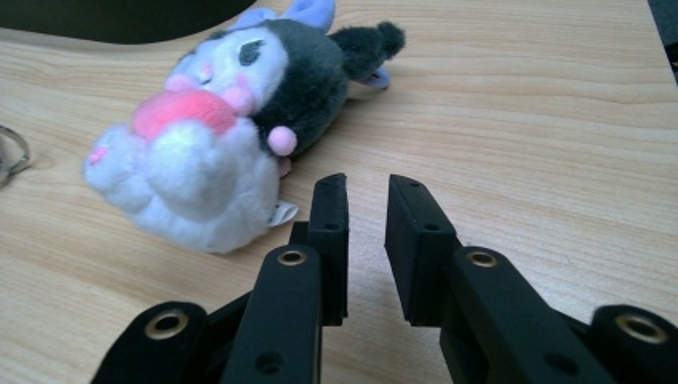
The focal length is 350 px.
Input: What's the range from the camera to the plush seen at [232, 120] in inches? Tell me briefly.
Output: Estimated at 4.5 in.
Input: the depth at the point at [555, 301] in inches? Tell me briefly.
Output: 4.5 in, roughly.
Input: Tell me the distance from the viewpoint to the point at [643, 112]. Report lengths in inches. Tell me briefly.
Output: 6.2 in or so.
Input: How far off is the point at [544, 132] from whoever took this picture in inches? Tell me briefly.
Output: 6.1 in, roughly.
Input: Which is closer to where the photo was taken from, the point at [454, 74] or the point at [266, 112]? Answer in a sentence.
Output: The point at [266, 112] is closest.
Input: Tell me the distance from the viewpoint to the point at [558, 293]. Report lengths in inches. Tell me briefly.
Output: Depth: 4.5 in.
Input: Along the viewing direction, how far away is the point at [183, 263] in inches? Tell me briefly.
Output: Roughly 5.2 in.
Input: Give the 3D distance separating the plush seen at [232, 120] and the point at [555, 301]. Report lengths in inches. Tell me briefly.
Output: Roughly 4.8 in in a straight line.
